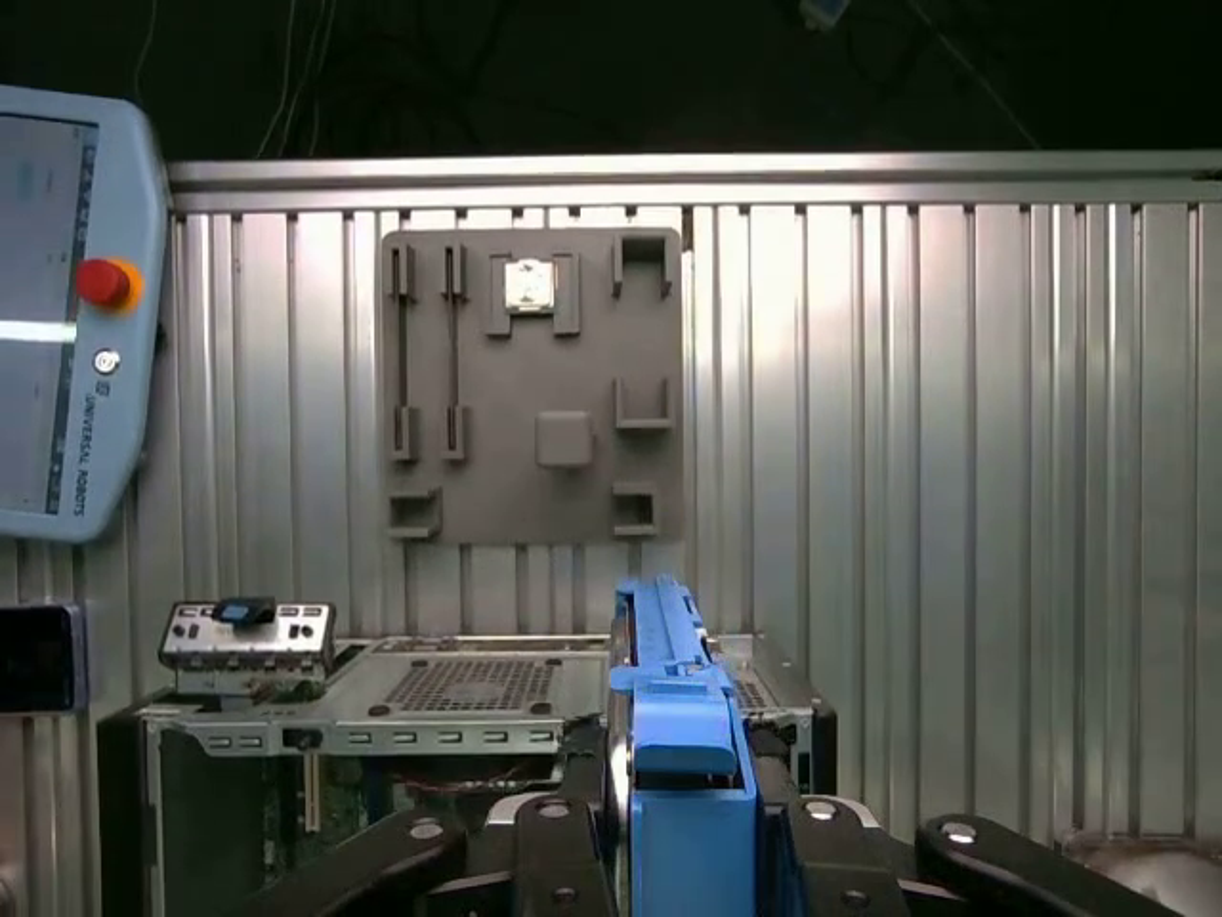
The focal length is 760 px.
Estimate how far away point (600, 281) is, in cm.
52.1
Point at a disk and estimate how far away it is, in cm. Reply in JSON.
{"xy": [671, 736], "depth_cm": 13.1}
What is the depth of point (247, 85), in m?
1.359
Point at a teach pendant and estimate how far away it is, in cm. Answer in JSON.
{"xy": [60, 306], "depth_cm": 49.6}
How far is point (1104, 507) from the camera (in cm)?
53.3
